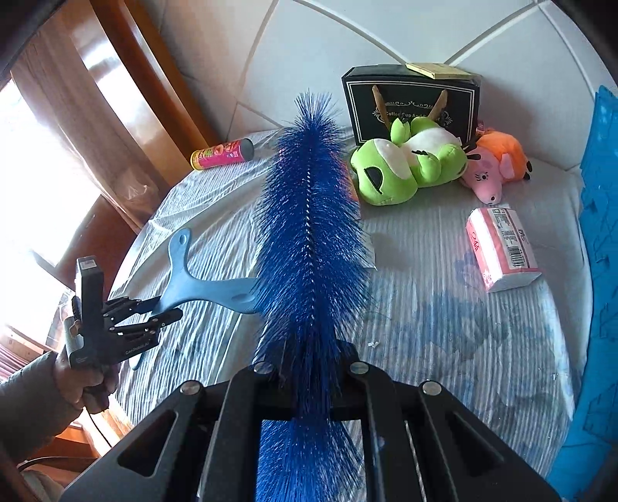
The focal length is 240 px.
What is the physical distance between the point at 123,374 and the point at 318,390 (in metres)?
0.542

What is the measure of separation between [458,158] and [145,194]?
1.464 m

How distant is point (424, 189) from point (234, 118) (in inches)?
27.71

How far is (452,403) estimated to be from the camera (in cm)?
5.4

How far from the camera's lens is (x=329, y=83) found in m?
0.504

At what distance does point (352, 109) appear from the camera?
0.435 meters

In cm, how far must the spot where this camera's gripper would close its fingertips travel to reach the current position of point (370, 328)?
19.5

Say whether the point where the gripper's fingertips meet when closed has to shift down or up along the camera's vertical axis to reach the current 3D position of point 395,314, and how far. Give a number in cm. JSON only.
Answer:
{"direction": "down", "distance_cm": 3.4}

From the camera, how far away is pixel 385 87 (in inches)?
13.97

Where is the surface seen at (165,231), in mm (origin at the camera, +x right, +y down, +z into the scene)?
(-388, -81, 562)

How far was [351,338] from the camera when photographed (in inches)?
11.59

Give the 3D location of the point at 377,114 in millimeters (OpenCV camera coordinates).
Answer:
(147, -313, 422)

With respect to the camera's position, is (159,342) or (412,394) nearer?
(412,394)

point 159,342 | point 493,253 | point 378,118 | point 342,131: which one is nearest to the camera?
point 493,253

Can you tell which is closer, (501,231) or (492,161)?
(501,231)

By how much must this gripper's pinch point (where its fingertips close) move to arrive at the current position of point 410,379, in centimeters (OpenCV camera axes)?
(12.4, 10.8, 11.8)

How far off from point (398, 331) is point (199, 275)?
37.3 centimetres

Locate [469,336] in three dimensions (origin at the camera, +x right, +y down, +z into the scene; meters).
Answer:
(0.211, 0.098, 0.248)

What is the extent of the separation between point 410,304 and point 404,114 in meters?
0.376

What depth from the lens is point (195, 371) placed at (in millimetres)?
330

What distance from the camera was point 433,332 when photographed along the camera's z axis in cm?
26.9

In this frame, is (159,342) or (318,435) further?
(159,342)

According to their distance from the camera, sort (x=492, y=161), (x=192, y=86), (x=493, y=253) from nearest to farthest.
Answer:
1. (x=493, y=253)
2. (x=492, y=161)
3. (x=192, y=86)

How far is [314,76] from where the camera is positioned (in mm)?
497

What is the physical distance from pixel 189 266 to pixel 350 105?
490mm

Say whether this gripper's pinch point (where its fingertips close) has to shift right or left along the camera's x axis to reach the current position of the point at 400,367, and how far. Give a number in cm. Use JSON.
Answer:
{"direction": "right", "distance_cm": 11.4}

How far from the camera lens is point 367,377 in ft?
0.240
